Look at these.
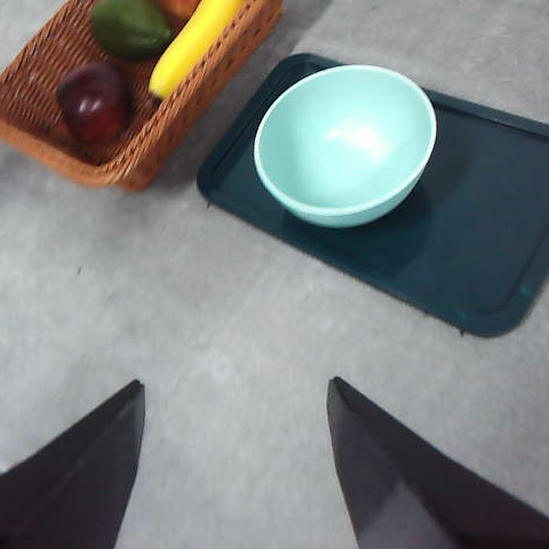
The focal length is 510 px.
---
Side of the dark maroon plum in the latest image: left.
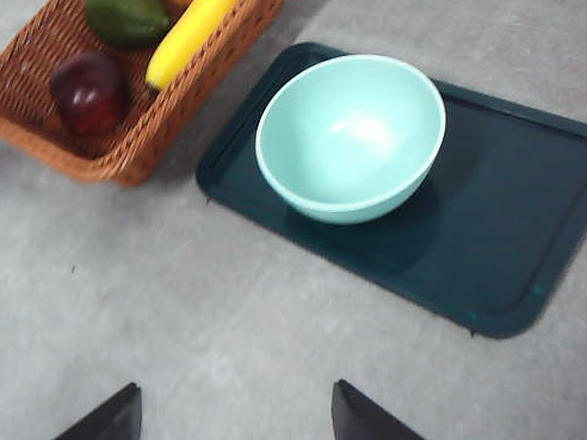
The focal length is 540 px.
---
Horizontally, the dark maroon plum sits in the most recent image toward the left.
